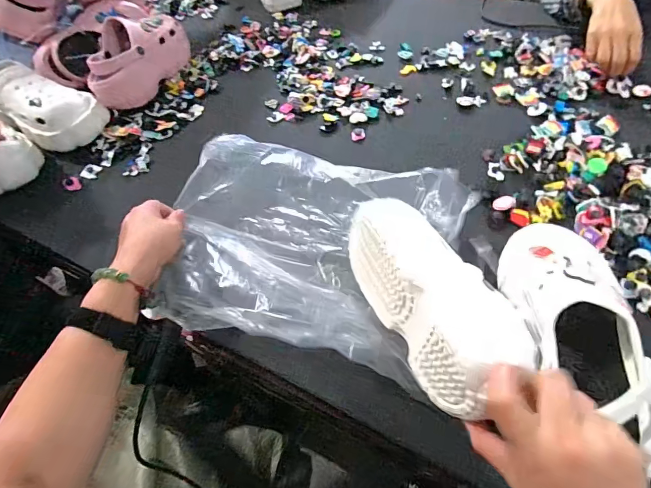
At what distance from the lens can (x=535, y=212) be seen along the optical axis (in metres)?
0.500

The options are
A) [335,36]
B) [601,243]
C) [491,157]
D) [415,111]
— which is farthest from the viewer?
[335,36]

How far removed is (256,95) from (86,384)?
554 mm

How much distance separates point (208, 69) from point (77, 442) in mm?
682

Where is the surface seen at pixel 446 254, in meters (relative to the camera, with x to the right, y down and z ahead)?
(0.113, 0.010, 0.361)

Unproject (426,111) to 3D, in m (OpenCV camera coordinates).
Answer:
(0.173, -0.227, 0.657)

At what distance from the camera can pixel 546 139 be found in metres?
0.564

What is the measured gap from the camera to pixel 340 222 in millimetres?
525

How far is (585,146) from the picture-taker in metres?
0.547

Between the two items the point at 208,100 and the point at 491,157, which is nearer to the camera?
the point at 491,157

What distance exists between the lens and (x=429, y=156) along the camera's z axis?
1.939 ft

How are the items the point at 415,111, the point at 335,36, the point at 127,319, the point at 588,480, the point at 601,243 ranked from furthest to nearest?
the point at 335,36 > the point at 415,111 > the point at 601,243 > the point at 127,319 > the point at 588,480

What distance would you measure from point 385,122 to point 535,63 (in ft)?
1.015

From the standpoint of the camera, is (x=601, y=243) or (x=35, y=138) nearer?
(x=601, y=243)

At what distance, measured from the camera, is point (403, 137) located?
0.626 metres

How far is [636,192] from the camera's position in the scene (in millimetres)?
489

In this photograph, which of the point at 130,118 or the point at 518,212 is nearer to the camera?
the point at 518,212

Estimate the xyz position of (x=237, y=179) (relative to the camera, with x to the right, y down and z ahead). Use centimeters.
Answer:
(-11.4, -8.4, 50.2)

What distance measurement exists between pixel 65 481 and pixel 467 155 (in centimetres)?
60.2

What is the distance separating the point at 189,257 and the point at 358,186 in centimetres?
22.8

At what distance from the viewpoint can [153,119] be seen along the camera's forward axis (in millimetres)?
689

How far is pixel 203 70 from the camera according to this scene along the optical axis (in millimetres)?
770

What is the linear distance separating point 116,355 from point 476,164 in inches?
20.44
